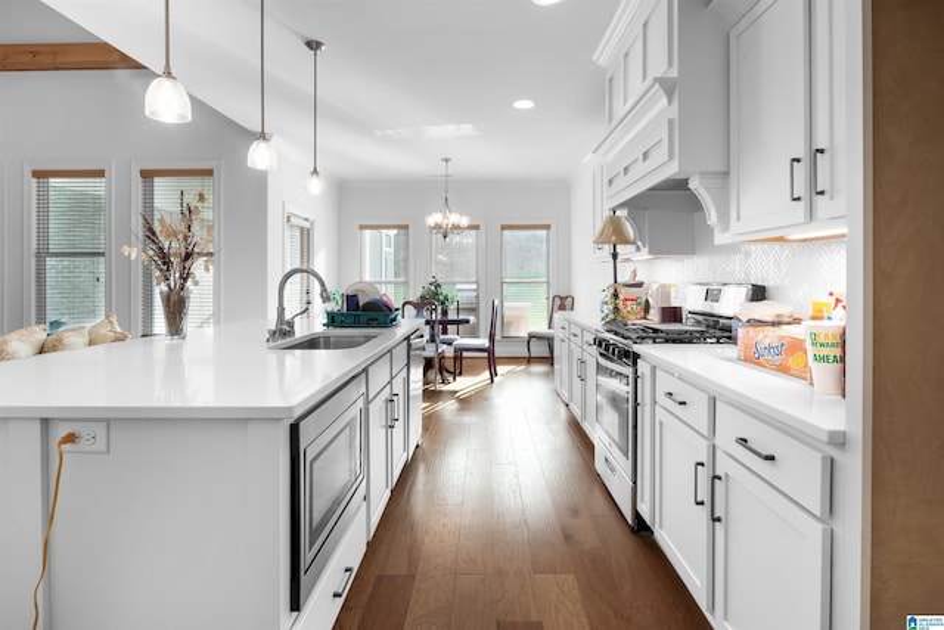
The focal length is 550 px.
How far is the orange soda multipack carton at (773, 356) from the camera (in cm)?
180.7
